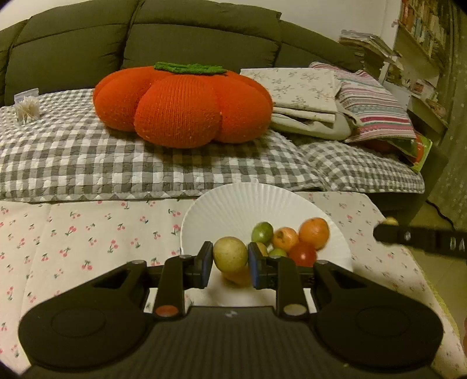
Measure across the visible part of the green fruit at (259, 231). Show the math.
Physical span ≈ 2.6 cm
Edge pixels: (252, 229), (272, 235)
Span in pixels = √((272 - 252)² + (235 - 229)²) = 21 px
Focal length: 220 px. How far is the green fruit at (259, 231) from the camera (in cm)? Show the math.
Distance = focal length × physical span / span in pixels = 220 × 2.6 / 21 = 27.2 cm
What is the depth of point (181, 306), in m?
0.064
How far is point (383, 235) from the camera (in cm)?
13.7
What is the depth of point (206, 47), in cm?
63.4
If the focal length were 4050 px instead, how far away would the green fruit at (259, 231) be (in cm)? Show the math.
Distance = focal length × physical span / span in pixels = 4050 × 2.6 / 21 = 501.4 cm
